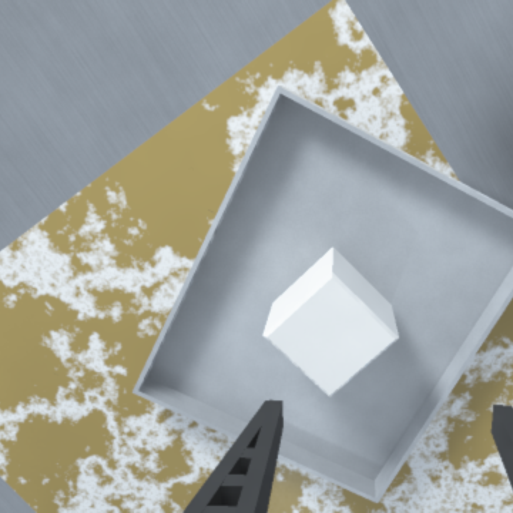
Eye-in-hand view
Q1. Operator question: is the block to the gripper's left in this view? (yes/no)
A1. Yes

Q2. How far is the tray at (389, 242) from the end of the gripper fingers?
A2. Roughly 0.150 m.

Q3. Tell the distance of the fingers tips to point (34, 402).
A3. Close to 0.252 m.

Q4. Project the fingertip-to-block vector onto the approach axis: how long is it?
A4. Close to 0.107 m.

